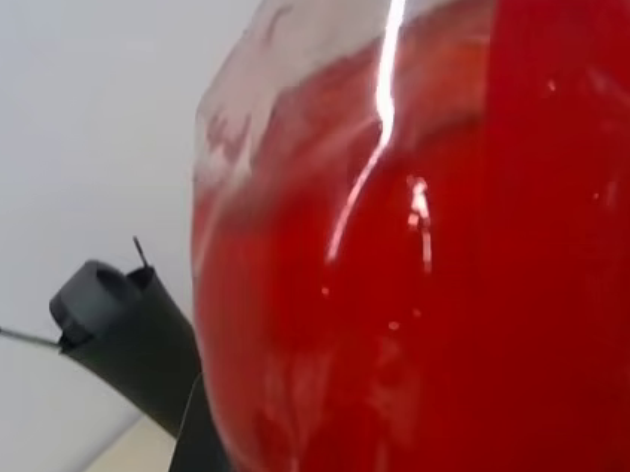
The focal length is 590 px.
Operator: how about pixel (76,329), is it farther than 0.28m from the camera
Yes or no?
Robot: yes
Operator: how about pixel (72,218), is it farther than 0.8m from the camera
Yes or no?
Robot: no
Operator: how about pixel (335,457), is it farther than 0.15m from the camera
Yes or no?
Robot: no
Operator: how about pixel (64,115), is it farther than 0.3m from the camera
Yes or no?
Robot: yes
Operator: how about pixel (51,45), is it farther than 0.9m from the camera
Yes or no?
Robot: no
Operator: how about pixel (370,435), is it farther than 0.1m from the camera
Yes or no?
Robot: no
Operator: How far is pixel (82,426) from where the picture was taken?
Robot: approximately 0.508m
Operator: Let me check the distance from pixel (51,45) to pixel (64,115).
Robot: approximately 0.055m
